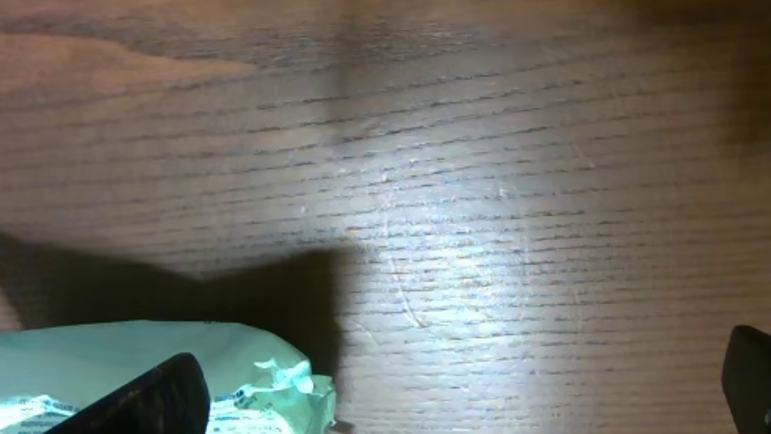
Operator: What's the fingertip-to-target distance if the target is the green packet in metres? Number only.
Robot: 0.12
